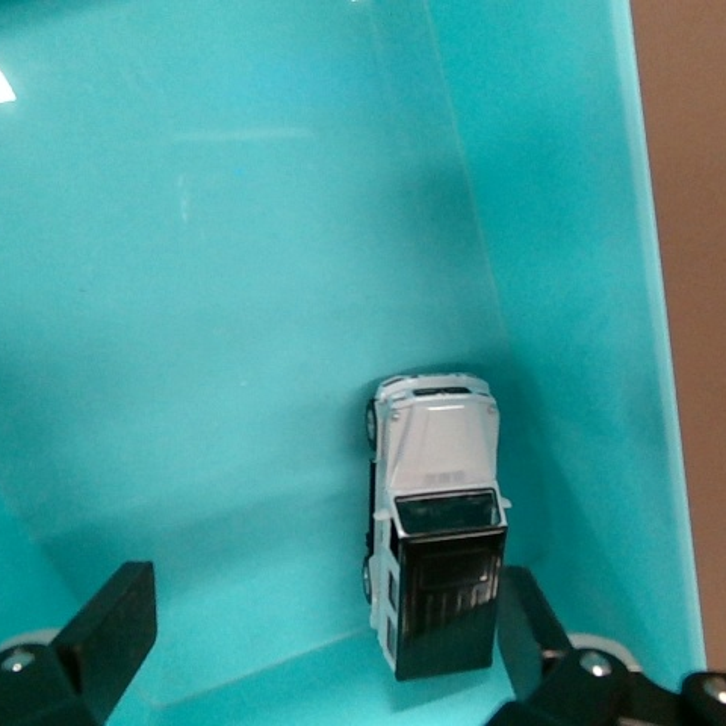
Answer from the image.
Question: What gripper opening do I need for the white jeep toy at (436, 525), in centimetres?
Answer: 5.7 centimetres.

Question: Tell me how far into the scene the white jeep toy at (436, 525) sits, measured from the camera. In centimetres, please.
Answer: 22.4 centimetres.

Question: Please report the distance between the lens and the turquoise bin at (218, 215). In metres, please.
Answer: 0.217 metres.

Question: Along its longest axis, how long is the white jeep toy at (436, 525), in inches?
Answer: 4.9 inches.

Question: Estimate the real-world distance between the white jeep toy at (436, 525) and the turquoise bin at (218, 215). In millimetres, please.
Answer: 143 millimetres.

